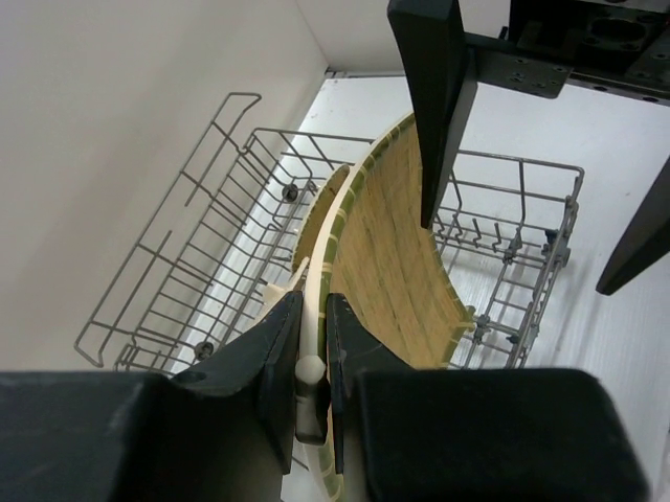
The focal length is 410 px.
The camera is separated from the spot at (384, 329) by 24.8 centimeters.
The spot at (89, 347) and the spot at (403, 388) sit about 73.2 centimeters from each other.
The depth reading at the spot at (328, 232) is 16.4 centimeters.
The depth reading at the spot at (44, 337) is 58.3 centimeters.
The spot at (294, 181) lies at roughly 81.0 centimeters from the camera.
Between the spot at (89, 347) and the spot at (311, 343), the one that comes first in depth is the spot at (311, 343).
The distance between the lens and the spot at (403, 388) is 3.4 centimeters.
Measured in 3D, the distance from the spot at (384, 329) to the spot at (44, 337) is 56.6 centimeters.
